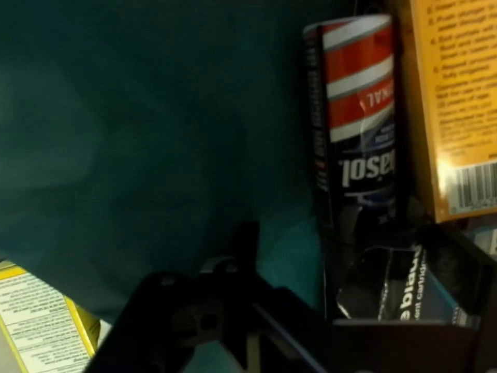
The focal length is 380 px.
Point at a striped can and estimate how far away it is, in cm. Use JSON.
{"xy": [348, 48], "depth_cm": 12.3}
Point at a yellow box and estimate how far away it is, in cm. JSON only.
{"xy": [49, 328], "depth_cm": 20.9}
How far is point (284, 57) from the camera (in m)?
0.141
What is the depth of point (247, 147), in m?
0.147
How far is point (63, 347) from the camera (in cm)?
21.3
